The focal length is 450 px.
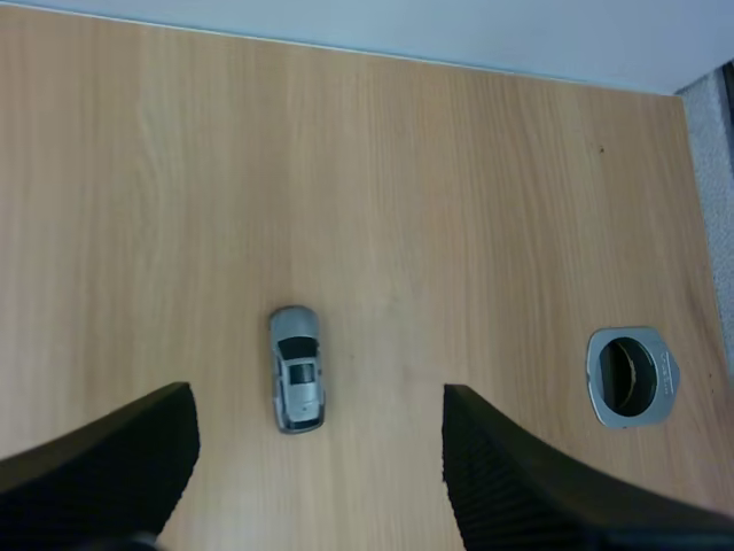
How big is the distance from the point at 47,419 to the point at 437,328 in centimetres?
21.4

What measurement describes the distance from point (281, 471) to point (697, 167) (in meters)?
0.388

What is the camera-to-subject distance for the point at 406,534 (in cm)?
25.6

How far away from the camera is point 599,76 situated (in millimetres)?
334

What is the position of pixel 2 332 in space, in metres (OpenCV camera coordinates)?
(-0.179, 0.026, 0.215)

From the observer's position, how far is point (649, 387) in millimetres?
318

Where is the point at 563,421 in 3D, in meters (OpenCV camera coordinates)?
(0.130, 0.095, 0.296)

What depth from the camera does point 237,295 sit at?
249 millimetres

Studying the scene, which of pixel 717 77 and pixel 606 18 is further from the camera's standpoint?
pixel 717 77

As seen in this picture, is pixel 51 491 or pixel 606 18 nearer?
pixel 51 491

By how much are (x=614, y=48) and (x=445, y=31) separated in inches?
4.80

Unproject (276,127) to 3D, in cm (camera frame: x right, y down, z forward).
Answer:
(-5.6, -9.2, 26.9)

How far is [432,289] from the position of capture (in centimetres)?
28.3

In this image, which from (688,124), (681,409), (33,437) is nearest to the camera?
(33,437)

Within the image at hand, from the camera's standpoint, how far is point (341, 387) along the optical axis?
258 millimetres

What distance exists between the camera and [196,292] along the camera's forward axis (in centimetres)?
24.3

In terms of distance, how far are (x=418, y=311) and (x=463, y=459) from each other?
0.183m

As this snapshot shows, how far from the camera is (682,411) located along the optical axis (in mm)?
324

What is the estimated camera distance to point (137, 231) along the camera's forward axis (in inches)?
9.40

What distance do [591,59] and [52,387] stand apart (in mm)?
389

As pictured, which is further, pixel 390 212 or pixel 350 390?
pixel 390 212

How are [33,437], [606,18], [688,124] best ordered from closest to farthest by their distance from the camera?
[33,437] < [606,18] < [688,124]

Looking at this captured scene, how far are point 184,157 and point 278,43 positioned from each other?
96mm
